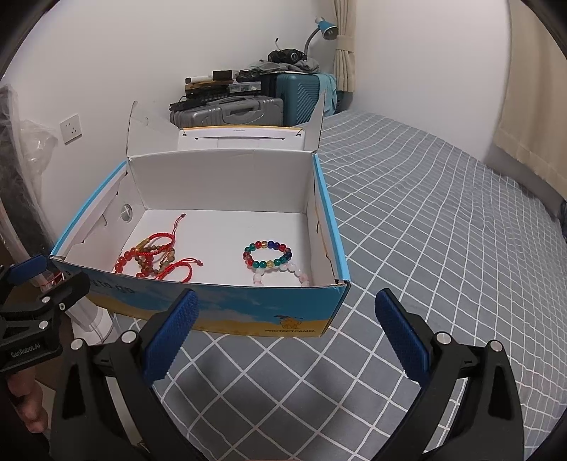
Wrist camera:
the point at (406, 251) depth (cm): 34.7
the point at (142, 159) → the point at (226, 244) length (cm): 21.7
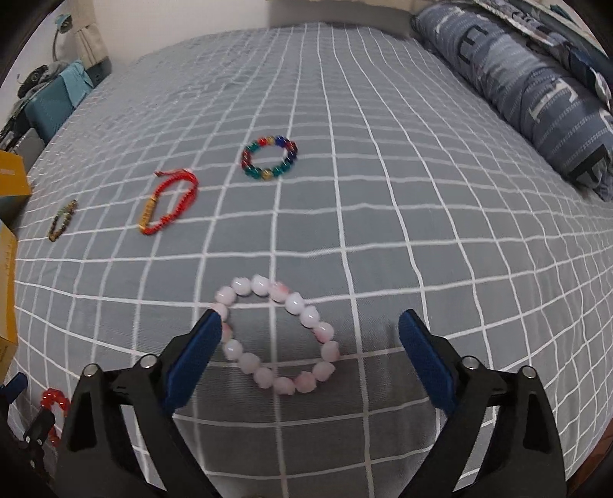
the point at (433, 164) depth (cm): 22.8
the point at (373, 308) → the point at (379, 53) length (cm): 76.5
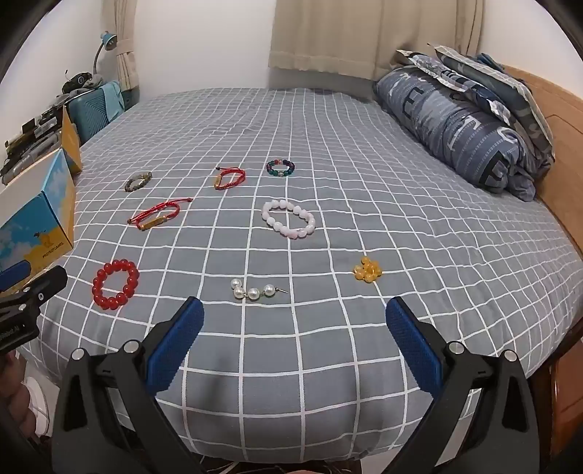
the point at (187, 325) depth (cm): 8.9
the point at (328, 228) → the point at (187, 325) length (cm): 24.2
